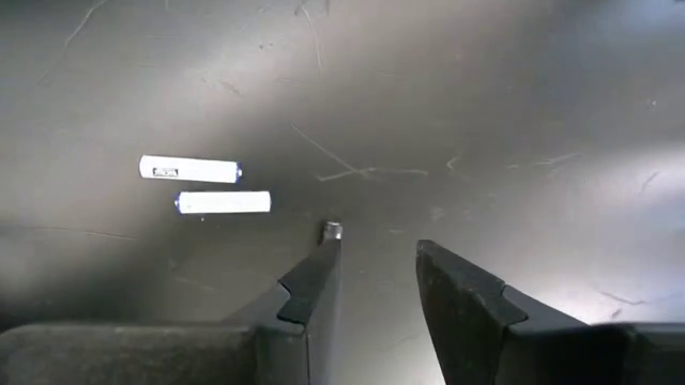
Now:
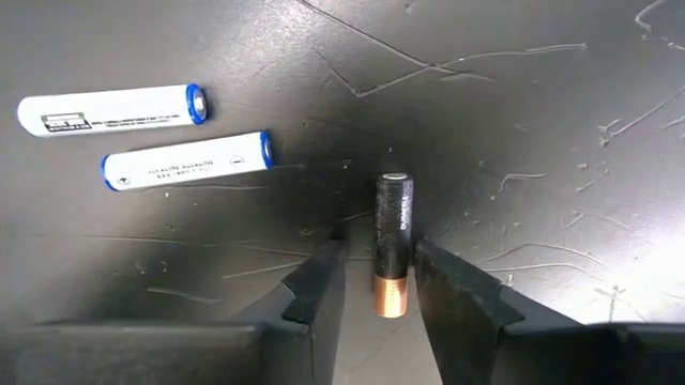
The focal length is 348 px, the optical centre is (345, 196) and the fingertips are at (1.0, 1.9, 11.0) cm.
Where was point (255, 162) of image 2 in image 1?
[264, 207]
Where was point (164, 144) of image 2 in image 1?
[214, 191]
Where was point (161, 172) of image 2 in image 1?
[211, 205]
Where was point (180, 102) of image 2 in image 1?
[232, 170]
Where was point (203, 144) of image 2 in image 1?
[237, 194]
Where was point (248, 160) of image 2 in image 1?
[261, 206]
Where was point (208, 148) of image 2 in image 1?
[239, 196]
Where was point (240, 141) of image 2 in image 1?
[257, 195]
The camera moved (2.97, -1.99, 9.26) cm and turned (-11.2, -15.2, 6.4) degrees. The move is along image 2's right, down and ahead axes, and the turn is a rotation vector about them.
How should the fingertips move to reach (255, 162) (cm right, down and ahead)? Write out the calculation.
Same point in image 1: (264, 207)
Lens distortion: small
Corrected for the turn = (264, 207) rotated by (11.2, 15.2, -6.4) degrees = (355, 143)
Parallax in x = 355 - 255 = 100 px
Pixels from centre = 355 - 345 = 10 px
Depth = (focal length * move right - pixels from centre * move ahead) / parallax = (348 * 2.97 - 10 * 9.26) / 100 = (1033.56 - 92.6) / 100 = 940.96 / 100 = 9.4 cm
Right of the camera = (x - centre x) * depth / focal length = (255 - 345) * 9.4 / 348 = -2.4 cm
Down from the camera = (y - centre y) * depth / focal length = (162 - 196) * 9.4 / 348 = -0.9 cm
Offset = (right, down, depth) - fingertips = (-2.4, -0.9, 9.4) - (1.0, 1.9, 11.0) = (-3.4, -2.8, -1.6) cm
Is that point where the fingertips would close? no
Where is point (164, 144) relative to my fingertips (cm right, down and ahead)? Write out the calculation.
Same point in image 1: (214, 191)
Lens distortion: small
Corrected for the turn = (214, 191) rotated by (11.2, 15.2, -6.4) degrees = (307, 133)
Parallax in x = 307 - 164 = 143 px
Pixels from centre = 307 - 345 = -38 px
Depth = (focal length * move right - pixels from centre * move ahead) / parallax = (348 * 2.97 - (-38) * 9.26) / 143 = (1033.56 - (-351.88)) / 143 = 1385.44 / 143 = 9.7 cm
Right of the camera = (x - centre x) * depth / focal length = (164 - 345) * 9.7 / 348 = -5.0 cm
Down from the camera = (y - centre y) * depth / focal length = (144 - 196) * 9.7 / 348 = -1.4 cm
Offset = (right, down, depth) - fingertips = (-5.0, -1.4, 9.7) - (1.0, 1.9, 11.0) = (-6.0, -3.3, -1.3) cm
Is that point where the fingertips would close? no
